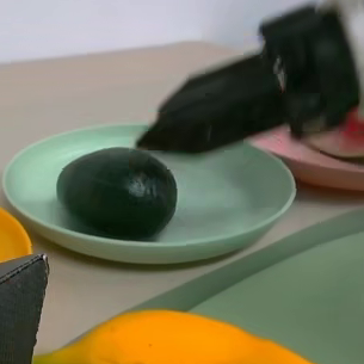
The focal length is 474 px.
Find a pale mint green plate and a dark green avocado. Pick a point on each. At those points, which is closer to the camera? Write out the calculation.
Pale mint green plate: pixel (240, 198), depth ~ 31.7 cm
Dark green avocado: pixel (117, 191), depth ~ 25.1 cm
Compare the depths: 25.1 < 31.7
Closer: dark green avocado
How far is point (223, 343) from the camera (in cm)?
15.9
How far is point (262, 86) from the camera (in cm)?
22.0
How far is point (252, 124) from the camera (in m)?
0.233
